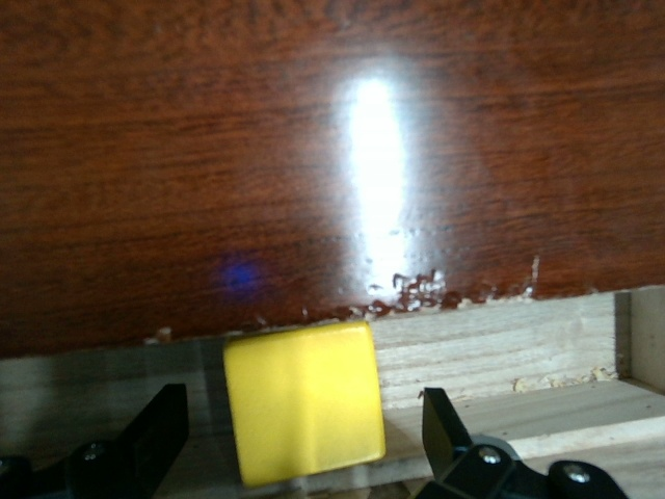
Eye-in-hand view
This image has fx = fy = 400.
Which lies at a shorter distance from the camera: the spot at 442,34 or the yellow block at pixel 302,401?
The spot at 442,34.
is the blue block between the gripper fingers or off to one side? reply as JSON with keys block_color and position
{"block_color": "yellow, not blue", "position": "between the gripper fingers"}
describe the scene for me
A yellow block sits between two black gripper fingers, in what looks like an open, pale wooden drawer. A glossy reddish-brown wood surface fills the upper part of the view, and its edge is chipped.
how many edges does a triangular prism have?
9 edges
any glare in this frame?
Yes, there's a bright white reflection on the glossy dark wood.
